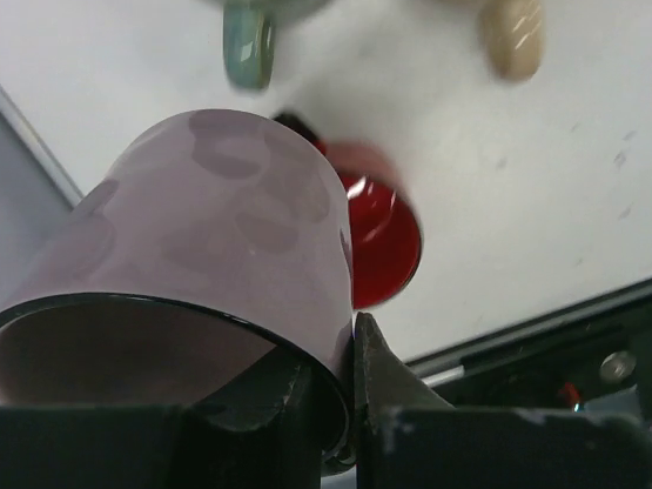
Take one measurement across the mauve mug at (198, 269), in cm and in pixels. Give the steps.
Real size ≈ 7.2 cm
Edge pixels: (46, 246), (350, 293)
Size in the image = sqrt((350 - 46)^2 + (293 - 246)^2) = 308 px
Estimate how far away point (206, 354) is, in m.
0.145
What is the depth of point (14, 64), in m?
0.297
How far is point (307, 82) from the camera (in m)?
0.301
